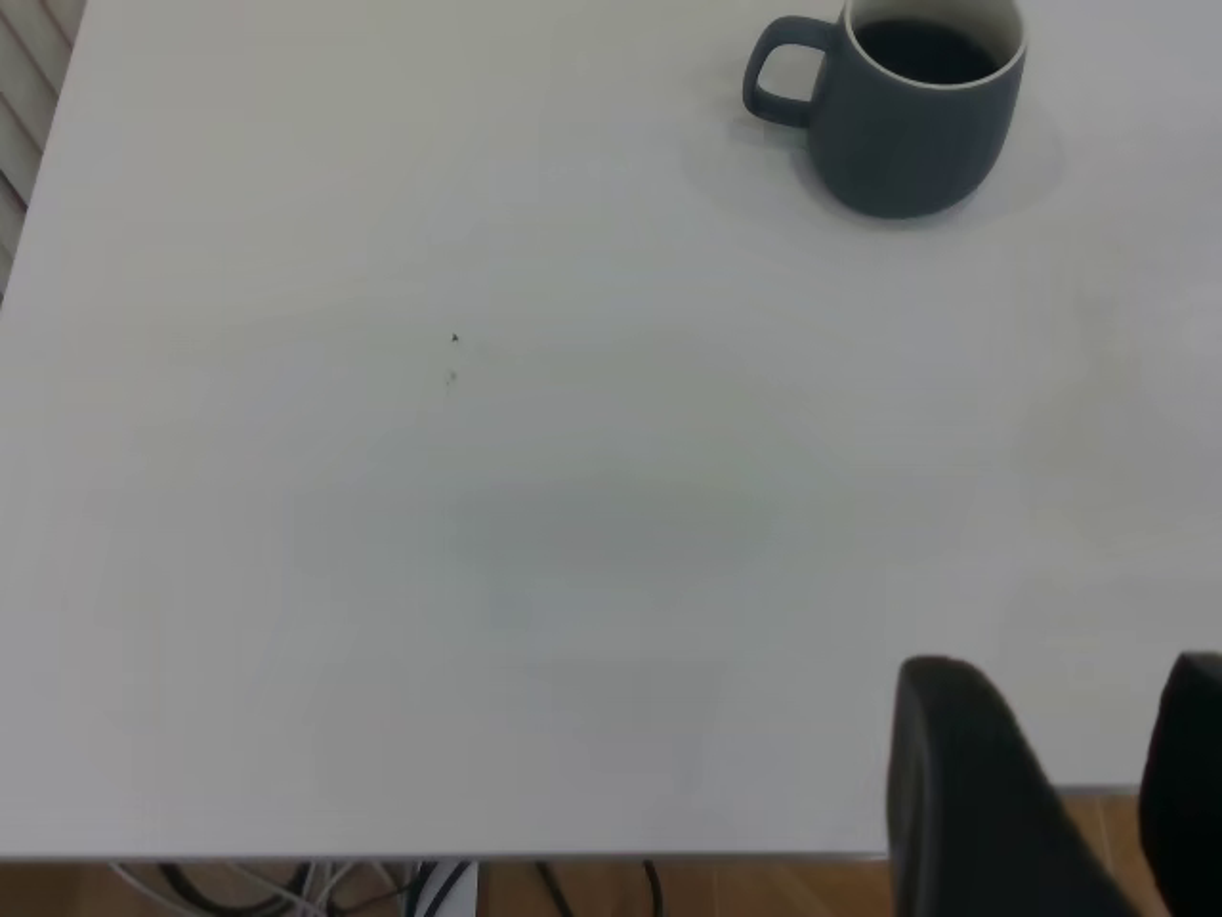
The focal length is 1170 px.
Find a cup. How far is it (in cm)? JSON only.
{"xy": [905, 115], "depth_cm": 52.3}
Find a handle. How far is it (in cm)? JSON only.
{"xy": [791, 29], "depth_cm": 55.5}
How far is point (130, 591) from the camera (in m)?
0.50
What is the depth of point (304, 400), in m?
0.54
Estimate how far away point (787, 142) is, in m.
0.61
